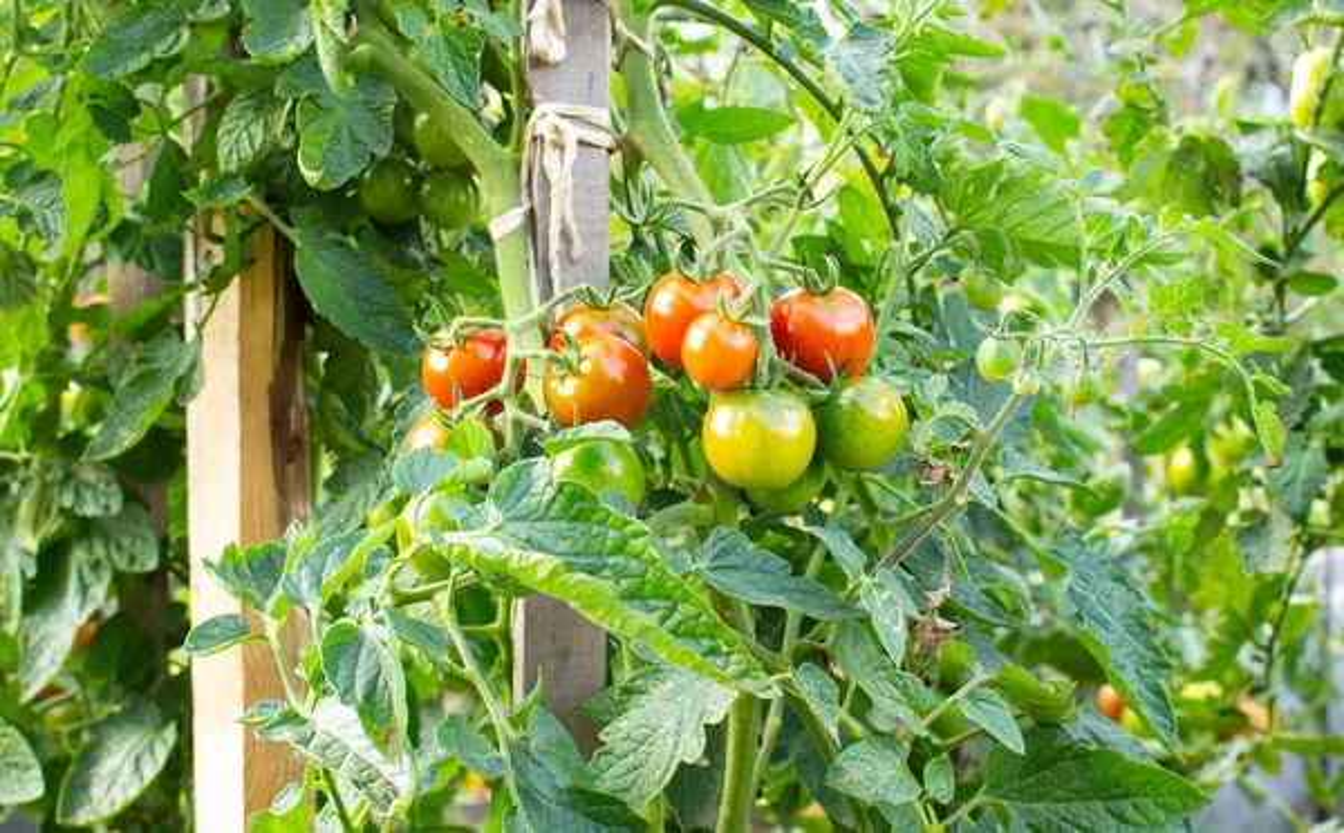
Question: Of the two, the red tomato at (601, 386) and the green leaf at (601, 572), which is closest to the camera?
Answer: It's the green leaf.

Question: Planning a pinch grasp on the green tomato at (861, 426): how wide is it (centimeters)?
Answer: Around 5 cm across.

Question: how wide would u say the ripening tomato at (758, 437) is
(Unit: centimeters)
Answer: That'd be about 5 cm.

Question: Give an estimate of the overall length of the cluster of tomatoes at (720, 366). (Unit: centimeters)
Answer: Roughly 23 cm at its longest.

